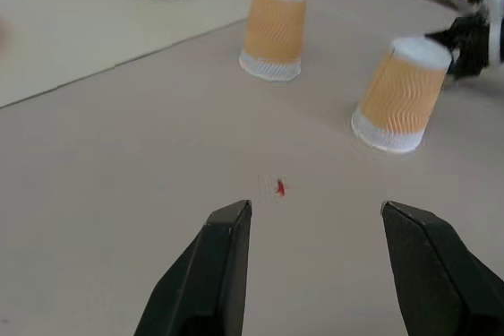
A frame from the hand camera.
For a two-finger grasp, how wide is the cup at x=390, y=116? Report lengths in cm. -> 5.8 cm
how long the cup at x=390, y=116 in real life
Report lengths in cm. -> 10.3 cm
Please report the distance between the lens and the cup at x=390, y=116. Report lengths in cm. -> 31.3 cm
